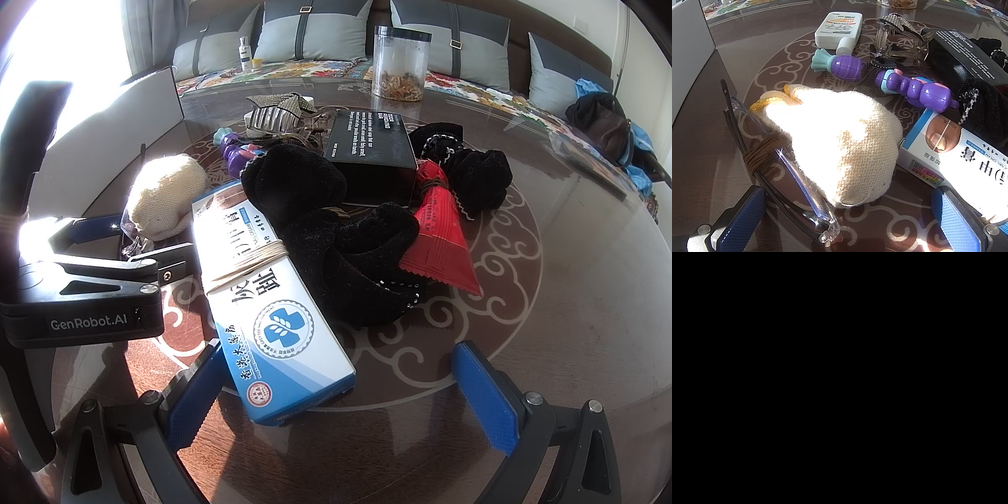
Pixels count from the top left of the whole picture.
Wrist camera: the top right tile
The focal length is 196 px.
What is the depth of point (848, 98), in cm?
10.3
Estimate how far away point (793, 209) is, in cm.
10.8
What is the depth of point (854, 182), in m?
0.085
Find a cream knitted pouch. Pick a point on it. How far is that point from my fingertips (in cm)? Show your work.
Where the fingertips would meet: pixel (847, 182), depth: about 13.1 cm
Cream knitted pouch: pixel (843, 146), depth: about 8.7 cm
Ahead = object depth - fingertip depth = 8.7 - 13.1 = -4.4 cm
Right of the fingertips: about -0.2 cm
Down from the fingertips: about -2.8 cm
Straight-line distance = sqrt(ahead^2 + right^2 + down^2) = sqrt((-4.4)^2 + (-0.2)^2 + (-2.8)^2) = 5.2 cm
